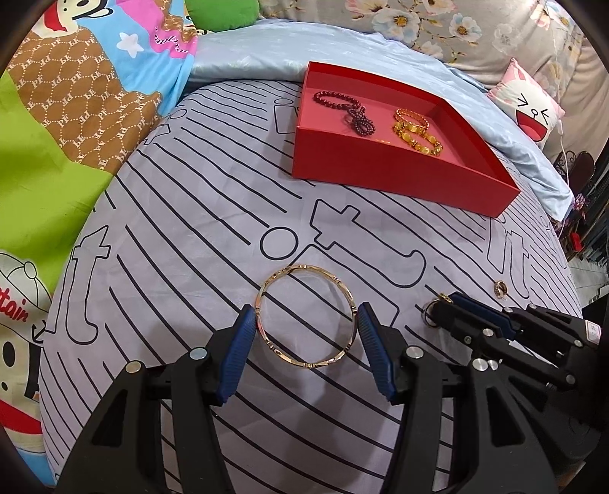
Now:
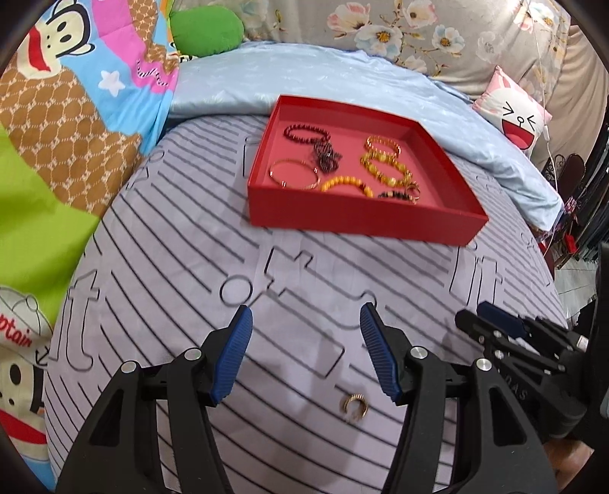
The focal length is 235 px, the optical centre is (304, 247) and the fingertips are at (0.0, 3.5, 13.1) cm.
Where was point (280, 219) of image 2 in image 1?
[326, 171]
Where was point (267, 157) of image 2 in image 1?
[303, 115]
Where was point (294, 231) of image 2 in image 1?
[338, 186]
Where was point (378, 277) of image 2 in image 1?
[425, 237]
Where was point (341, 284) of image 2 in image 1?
[390, 241]
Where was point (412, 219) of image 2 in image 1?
[452, 184]
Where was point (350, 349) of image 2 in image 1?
[405, 309]
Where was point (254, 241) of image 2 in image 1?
[296, 193]
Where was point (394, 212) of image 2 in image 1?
[440, 172]
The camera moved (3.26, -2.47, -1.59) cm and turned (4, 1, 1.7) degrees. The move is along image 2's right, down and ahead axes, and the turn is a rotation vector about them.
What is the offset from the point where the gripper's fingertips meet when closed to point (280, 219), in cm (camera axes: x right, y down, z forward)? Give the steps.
In image 1: (326, 171)
Lens distortion: small
Without the rotation = (326, 171) rotated by (-4, -1, -1.7) degrees = (319, 188)
Shift in x = 319 − 280 = 39 px
Pixels from centre = 319 − 304 = 15 px
Depth = (focal length × move right − pixels from centre × move ahead) ÷ shift = (235 × 3.26 − 15 × (-1.59)) ÷ 39 = (766.1 − (-23.85)) ÷ 39 = 789.95 ÷ 39 = 20.3 cm
Right of the camera = (x − centre x) × depth ÷ focal length = (280 − 304) × 20.3 ÷ 235 = -2.1 cm
Down from the camera = (y − centre y) × depth ÷ focal length = (219 − 247) × 20.3 ÷ 235 = -2.4 cm
Offset = (right, down, depth) − fingertips = (-2.1, -2.4, 20.3) − (0.0, 3.5, 13.1) = (-2.1, -5.9, 7.2) cm
Between the fingers? no
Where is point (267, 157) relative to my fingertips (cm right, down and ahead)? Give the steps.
In image 1: (303, 115)
Lens distortion: large, but it mostly cancels out here
Without the rotation = (303, 115) rotated by (-4, -1, -1.7) degrees = (295, 136)
Shift in x = 295 − 267 = 28 px
Pixels from centre = 295 − 304 = -9 px
Depth = (focal length × move right − pixels from centre × move ahead) ÷ shift = (235 × 3.26 − (-9) × (-1.59)) ÷ 28 = (766.1 − 14.31) ÷ 28 = 751.79 ÷ 28 = 26.8 cm
Right of the camera ≈ -4.5 cm
Down from the camera ≈ -11.0 cm
Offset = (right, down, depth) − fingertips = (-4.5, -11.0, 26.8) − (0.0, 3.5, 13.1) = (-4.5, -14.5, 13.7) cm
Between the fingers? no
